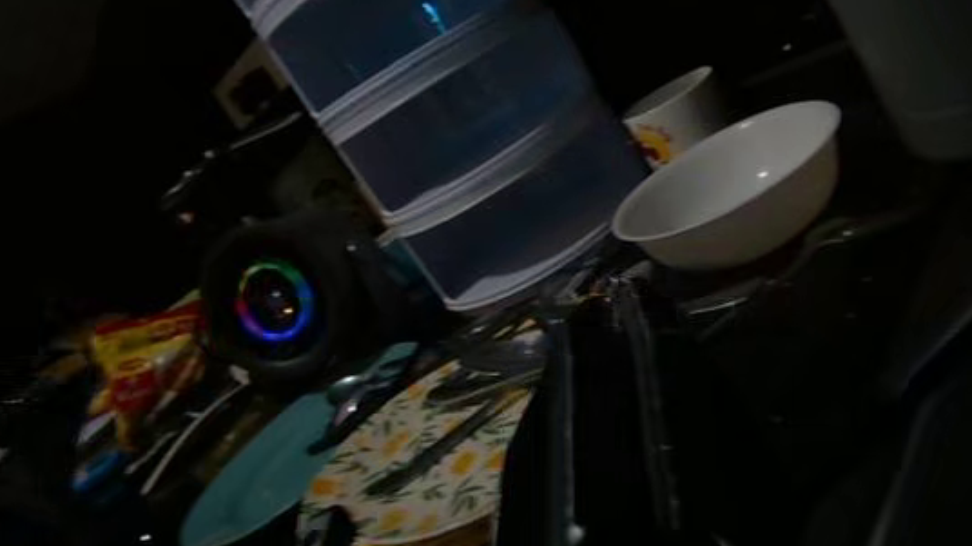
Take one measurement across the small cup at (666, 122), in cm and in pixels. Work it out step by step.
Actual span ≈ 7.4 cm
Opposite edges: (637, 141), (716, 92)
Span in the image = sqrt((716 - 637)^2 + (141 - 92)^2) = 93 px
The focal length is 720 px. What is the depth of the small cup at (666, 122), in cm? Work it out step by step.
Depth = focal length * actual span / span in the image = 720 * 7.4 / 93 = 57.3 cm
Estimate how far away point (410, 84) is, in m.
0.58
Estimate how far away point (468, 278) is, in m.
0.65
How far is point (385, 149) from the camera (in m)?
0.61
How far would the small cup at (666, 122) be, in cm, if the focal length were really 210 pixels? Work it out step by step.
Depth = focal length * actual span / span in the image = 210 * 7.4 / 93 = 16.7 cm
